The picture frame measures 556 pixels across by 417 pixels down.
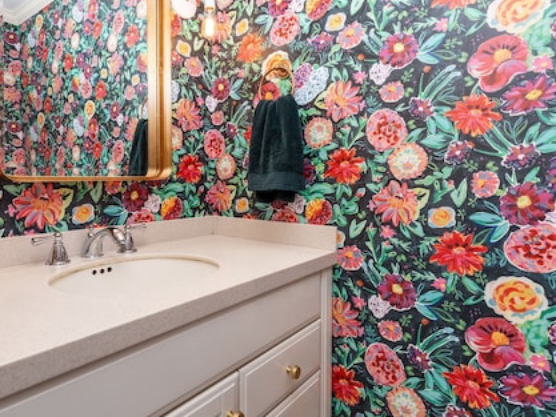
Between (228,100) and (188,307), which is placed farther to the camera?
(228,100)

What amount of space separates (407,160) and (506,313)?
45 centimetres

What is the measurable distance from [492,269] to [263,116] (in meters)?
0.78

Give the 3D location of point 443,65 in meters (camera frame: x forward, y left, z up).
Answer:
(0.99, -0.43, 0.38)

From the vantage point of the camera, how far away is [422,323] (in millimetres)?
1066

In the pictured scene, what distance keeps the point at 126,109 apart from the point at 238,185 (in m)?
0.48

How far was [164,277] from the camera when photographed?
109 centimetres

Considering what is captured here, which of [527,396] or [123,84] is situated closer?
[527,396]

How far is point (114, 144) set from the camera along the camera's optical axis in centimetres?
113

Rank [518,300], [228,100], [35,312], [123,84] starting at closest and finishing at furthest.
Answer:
[35,312] → [518,300] → [123,84] → [228,100]

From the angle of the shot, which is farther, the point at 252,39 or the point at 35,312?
the point at 252,39

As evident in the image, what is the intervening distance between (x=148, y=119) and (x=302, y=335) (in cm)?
85

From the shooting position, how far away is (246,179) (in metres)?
1.39

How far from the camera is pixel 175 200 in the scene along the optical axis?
52.6 inches

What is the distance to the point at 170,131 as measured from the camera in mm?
1260

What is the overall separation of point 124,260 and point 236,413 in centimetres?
52

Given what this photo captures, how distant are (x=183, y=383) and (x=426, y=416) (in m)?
0.75

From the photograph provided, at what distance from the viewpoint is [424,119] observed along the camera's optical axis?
1022mm

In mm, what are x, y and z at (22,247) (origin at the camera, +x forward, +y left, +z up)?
(912, 656, -98)

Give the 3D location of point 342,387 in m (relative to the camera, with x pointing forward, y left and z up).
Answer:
(1.21, -0.19, -0.56)

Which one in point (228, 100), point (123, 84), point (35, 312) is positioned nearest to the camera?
point (35, 312)

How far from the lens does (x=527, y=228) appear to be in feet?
3.03

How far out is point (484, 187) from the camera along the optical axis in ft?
3.16
